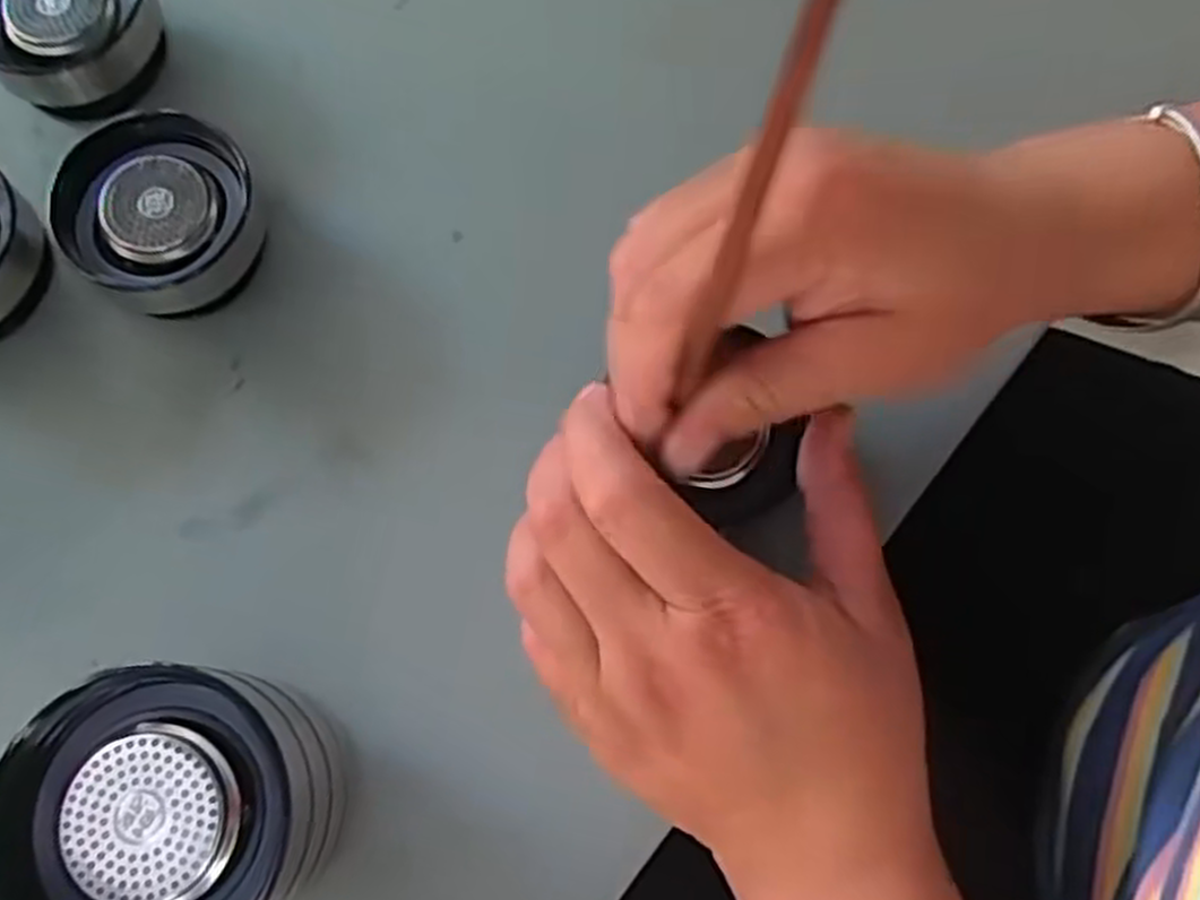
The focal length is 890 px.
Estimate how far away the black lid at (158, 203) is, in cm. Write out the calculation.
Endpoints: (49, 215), (264, 215)
Physical size ≈ 7.7 cm
Size in the image = 264 - 49 = 215 px
Distance from the camera = focal length * physical size / size in the image = 890 * 7.7 / 215 = 31.9 cm
